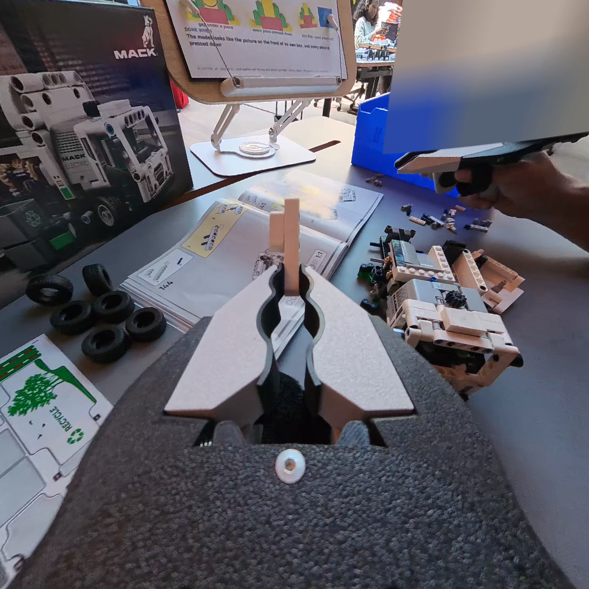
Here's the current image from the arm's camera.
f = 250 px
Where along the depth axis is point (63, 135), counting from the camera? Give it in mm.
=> 223 mm
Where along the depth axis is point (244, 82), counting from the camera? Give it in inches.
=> 12.8 in
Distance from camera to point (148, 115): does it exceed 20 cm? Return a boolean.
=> True
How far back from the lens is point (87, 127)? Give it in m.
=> 0.237 m
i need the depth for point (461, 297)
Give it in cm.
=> 17.9 cm
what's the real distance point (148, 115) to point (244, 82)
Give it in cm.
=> 13.1 cm
